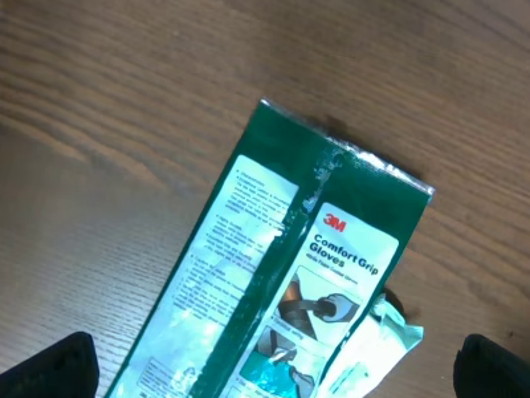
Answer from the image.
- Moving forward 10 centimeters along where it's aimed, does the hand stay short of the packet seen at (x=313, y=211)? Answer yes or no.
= Yes
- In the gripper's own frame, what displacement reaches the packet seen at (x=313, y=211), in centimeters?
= right: 2.8, down: 6.3 and forward: 19.6
